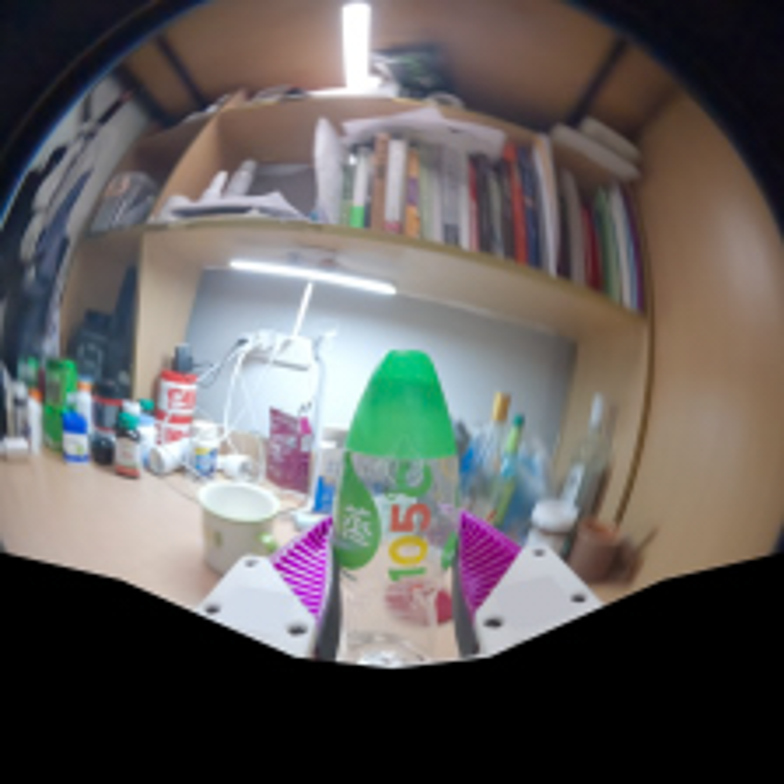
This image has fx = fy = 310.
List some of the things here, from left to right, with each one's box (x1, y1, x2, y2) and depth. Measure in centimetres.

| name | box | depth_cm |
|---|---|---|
| white enamel mug | [200, 483, 280, 574] | 27.0 |
| purple package | [266, 410, 308, 494] | 56.2 |
| book | [385, 136, 406, 234] | 41.1 |
| book | [441, 147, 462, 245] | 43.9 |
| book | [518, 147, 542, 270] | 41.4 |
| white lidded jar | [525, 500, 578, 556] | 39.4 |
| book | [532, 133, 560, 276] | 38.3 |
| book | [560, 168, 588, 284] | 40.9 |
| clear glass bottle | [560, 396, 609, 518] | 46.7 |
| brown cup | [567, 518, 630, 581] | 33.2 |

